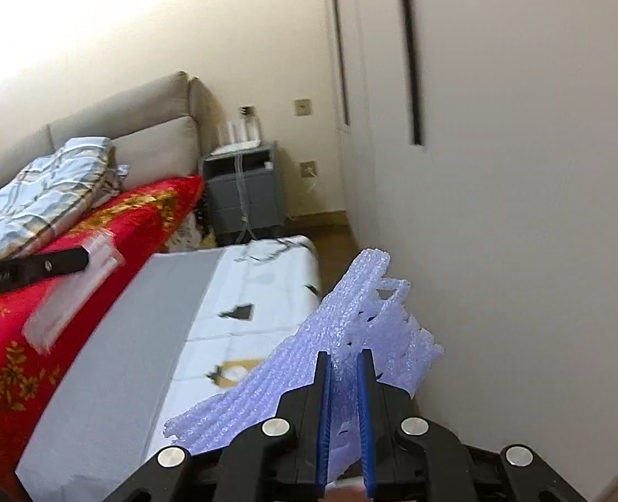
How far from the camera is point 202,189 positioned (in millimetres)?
1440

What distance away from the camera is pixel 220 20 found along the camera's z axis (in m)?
1.47

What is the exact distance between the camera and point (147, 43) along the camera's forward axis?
4.839ft

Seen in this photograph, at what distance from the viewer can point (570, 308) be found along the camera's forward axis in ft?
0.60

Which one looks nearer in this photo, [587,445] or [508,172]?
[587,445]

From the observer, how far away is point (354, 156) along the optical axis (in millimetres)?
1213

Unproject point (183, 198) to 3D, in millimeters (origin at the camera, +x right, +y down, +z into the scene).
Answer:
(-504, -214, 1288)

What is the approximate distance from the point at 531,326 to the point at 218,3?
1973 mm

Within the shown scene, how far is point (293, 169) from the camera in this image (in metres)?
1.81

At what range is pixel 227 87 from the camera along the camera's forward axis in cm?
161.9

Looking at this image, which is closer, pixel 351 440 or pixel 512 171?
pixel 351 440

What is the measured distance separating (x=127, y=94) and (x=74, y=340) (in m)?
1.34

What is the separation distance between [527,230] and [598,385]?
13.6 cm

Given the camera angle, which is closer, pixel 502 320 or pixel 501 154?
pixel 501 154

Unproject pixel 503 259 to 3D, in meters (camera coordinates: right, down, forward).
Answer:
(0.180, 0.005, 0.279)

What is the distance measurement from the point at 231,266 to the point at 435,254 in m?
0.50

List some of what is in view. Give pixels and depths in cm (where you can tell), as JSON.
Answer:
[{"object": "pale wardrobe", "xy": [565, 194], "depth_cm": 18.1}, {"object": "folded quilt", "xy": [29, 199]}, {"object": "wrapper", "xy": [67, 293], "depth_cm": 19.6}, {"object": "red cover", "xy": [122, 227], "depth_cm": 89.0}, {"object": "grey nightstand", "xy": [249, 186], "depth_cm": 147.6}, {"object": "low white-topped bench", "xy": [244, 315], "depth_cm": 59.5}]

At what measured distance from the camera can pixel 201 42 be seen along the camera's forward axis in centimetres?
151.2
